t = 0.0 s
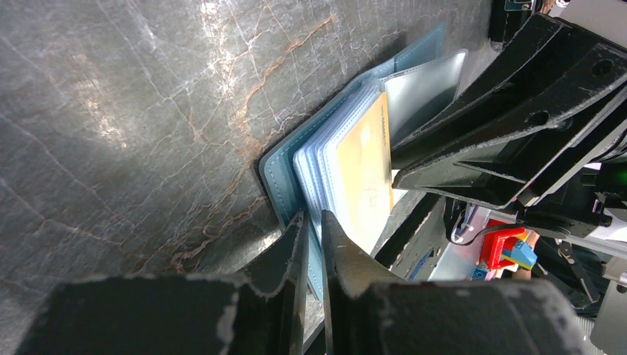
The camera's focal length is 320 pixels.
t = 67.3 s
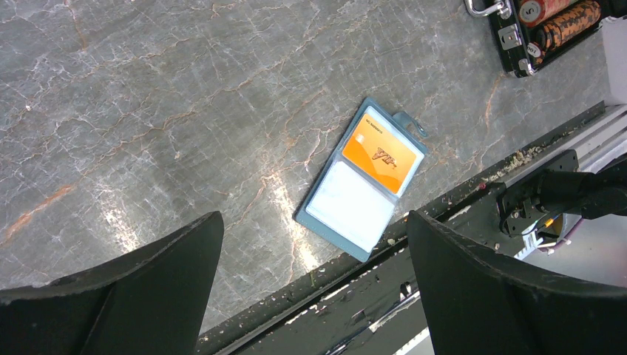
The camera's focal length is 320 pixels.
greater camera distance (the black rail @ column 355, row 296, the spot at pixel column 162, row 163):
The black rail @ column 355, row 296.
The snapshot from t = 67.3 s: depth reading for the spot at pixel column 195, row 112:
0.284 m.
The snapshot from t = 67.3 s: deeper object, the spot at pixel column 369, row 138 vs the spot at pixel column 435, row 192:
The spot at pixel column 435, row 192.
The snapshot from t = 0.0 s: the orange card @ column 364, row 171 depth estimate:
0.161 m.
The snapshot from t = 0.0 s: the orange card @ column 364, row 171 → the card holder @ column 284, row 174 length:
0.046 m.
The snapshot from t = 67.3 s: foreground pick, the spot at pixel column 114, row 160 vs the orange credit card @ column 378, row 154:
The spot at pixel column 114, row 160.
